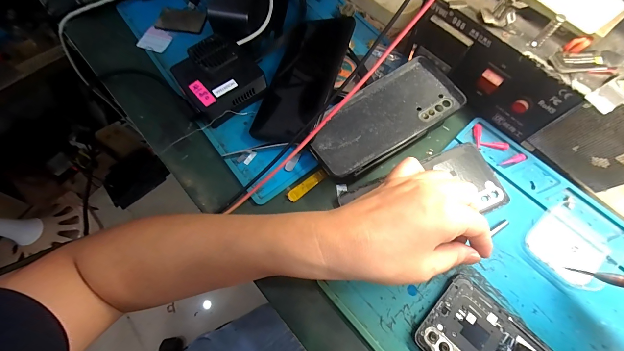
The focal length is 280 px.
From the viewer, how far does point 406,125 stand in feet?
0.916

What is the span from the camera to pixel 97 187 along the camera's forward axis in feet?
3.381

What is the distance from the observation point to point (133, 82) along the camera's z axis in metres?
0.315

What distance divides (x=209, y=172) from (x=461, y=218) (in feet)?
0.754

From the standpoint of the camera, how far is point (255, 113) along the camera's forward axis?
30.5cm

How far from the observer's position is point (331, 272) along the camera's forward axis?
18.2cm

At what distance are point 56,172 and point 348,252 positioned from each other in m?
1.135

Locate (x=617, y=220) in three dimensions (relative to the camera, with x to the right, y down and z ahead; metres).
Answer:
(0.289, 0.043, 0.260)

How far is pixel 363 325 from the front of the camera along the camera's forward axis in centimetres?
23.2

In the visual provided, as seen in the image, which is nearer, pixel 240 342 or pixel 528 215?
pixel 528 215

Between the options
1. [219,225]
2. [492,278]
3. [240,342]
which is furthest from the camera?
[240,342]

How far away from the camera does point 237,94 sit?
11.35 inches

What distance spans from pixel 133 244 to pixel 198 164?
0.325 ft

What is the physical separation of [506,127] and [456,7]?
0.131m

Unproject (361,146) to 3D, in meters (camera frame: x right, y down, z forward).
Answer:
(0.049, -0.029, 0.274)

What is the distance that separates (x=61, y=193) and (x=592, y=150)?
1390 millimetres

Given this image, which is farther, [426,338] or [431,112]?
[431,112]

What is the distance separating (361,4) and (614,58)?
265 mm

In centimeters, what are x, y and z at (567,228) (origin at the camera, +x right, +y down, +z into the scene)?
(23.9, 5.0, 25.7)

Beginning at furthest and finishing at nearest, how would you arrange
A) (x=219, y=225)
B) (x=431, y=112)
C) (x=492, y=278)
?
(x=431, y=112), (x=492, y=278), (x=219, y=225)

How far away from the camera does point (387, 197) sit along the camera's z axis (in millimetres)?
204

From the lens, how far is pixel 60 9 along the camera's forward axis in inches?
14.74

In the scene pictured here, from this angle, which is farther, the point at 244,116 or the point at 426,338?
the point at 244,116
